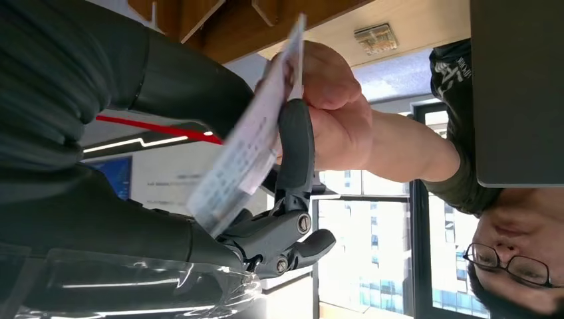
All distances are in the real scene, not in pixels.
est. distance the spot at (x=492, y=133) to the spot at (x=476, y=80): 3.6 cm
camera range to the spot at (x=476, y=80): 17.5 cm
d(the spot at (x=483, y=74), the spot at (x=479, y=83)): 0.6 cm
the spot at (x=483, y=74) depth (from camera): 17.3 cm
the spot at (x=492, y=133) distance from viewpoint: 16.5 cm
